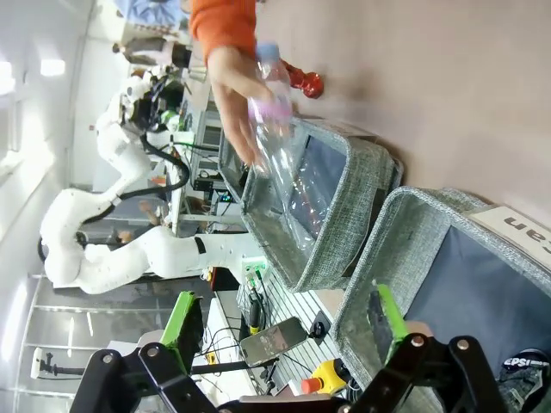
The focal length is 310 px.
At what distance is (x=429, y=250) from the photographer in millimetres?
332

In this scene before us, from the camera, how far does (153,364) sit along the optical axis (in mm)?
89

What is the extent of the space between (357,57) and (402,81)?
0.123m

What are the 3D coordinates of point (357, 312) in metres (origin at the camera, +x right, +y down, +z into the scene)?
(0.103, 0.127, 0.373)

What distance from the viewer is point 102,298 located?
10.740 feet

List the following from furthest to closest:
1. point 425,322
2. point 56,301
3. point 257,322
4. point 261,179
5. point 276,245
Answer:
point 56,301
point 257,322
point 261,179
point 276,245
point 425,322

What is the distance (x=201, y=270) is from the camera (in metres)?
0.999

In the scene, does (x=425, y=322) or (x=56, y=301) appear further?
(x=56, y=301)

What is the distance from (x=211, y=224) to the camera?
2.835 meters

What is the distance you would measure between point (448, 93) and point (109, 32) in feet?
17.798

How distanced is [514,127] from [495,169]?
0.050m

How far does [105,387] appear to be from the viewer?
7.6cm

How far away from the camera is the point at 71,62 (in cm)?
368.2

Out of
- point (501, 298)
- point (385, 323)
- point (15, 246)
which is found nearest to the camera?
point (385, 323)

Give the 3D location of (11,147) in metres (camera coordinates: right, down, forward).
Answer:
(-2.798, -0.688, 2.399)

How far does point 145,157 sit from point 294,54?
51.5 cm

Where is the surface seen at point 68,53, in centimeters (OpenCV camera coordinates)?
(-309.3, -236.5, 348.6)

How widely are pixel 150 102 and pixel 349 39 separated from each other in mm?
536

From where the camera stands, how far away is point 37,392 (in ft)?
6.752

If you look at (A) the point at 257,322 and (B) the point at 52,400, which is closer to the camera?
(A) the point at 257,322

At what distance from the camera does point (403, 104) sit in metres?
0.390

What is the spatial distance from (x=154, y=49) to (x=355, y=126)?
468.2 cm

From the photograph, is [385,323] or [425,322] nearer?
[385,323]
